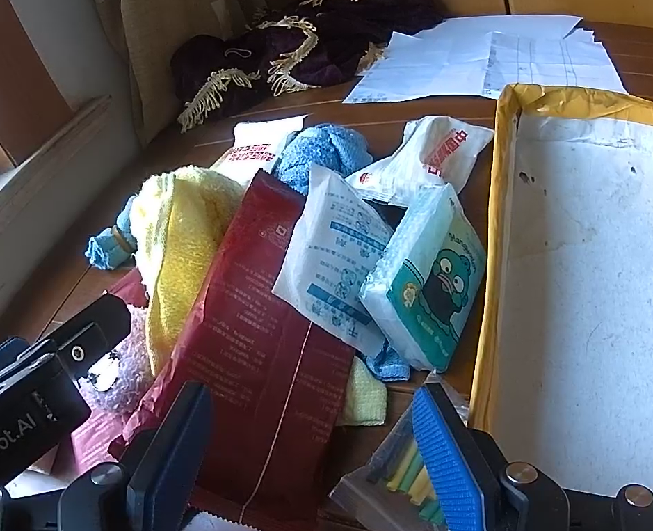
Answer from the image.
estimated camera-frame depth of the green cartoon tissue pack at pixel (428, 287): 18 cm
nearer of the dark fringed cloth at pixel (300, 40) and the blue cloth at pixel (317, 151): the blue cloth
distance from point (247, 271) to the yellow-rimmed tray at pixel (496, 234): 11 cm
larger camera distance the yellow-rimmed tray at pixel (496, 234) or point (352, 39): point (352, 39)
